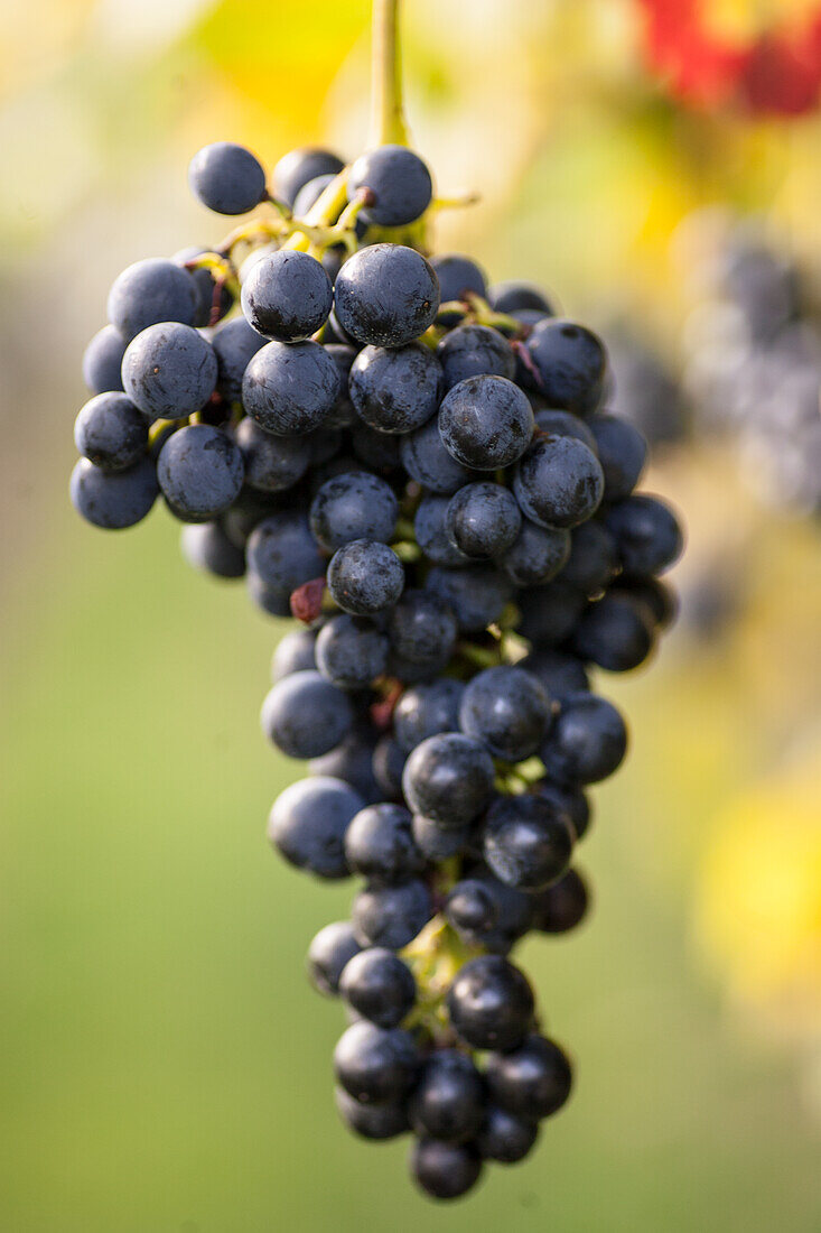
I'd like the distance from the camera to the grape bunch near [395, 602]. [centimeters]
26.9
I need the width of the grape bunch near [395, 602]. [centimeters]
9.4
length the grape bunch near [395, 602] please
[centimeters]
16.5
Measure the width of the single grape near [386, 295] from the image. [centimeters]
1.5
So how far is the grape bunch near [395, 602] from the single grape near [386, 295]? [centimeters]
5.0
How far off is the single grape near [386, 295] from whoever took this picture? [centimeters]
24.5
